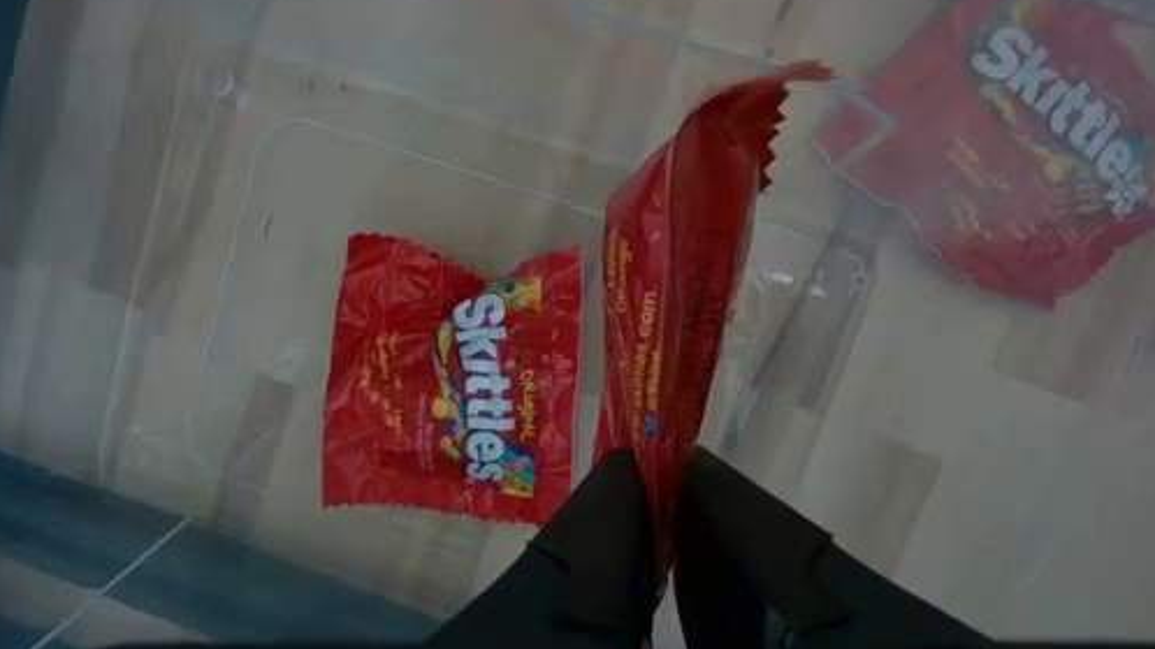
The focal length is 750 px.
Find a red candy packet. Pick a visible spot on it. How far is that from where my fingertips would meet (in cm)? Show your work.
Where the fingertips would meet: at (645, 483), depth ≈ 11.0 cm
Red candy packet: at (448, 399), depth ≈ 20.6 cm
Forward = object depth - fingertip depth = 20.6 - 11.0 = 9.6 cm
Right of the fingertips ≈ -4.5 cm
Down from the fingertips ≈ -0.6 cm
Total distance = √(forward² + right² + down²) = √(9.6² + (-4.5)² + (-0.6)²) = 10.6 cm
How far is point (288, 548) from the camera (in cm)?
23.3
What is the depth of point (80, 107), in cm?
21.6
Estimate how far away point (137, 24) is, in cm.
21.1
